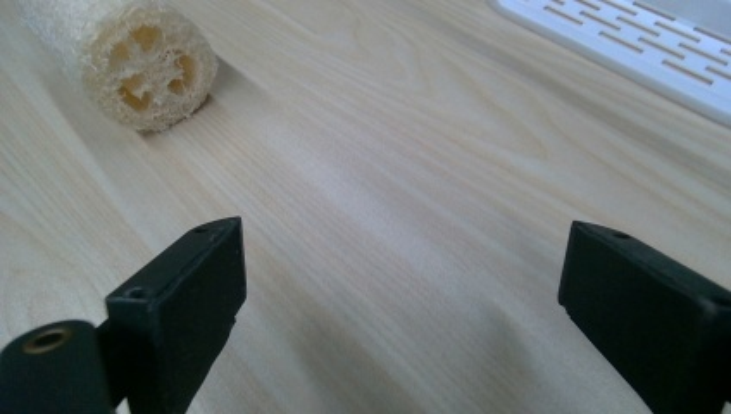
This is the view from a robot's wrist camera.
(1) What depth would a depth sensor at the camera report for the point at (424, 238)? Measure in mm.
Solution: 133 mm
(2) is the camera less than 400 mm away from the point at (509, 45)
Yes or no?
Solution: Yes
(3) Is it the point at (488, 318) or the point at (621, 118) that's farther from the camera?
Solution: The point at (621, 118)
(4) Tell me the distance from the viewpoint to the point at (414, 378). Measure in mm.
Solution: 111 mm
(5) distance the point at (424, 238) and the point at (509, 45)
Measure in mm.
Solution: 116 mm
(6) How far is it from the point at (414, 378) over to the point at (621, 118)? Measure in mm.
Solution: 140 mm
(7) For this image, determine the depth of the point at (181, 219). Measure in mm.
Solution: 140 mm
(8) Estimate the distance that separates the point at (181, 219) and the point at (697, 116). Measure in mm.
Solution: 216 mm
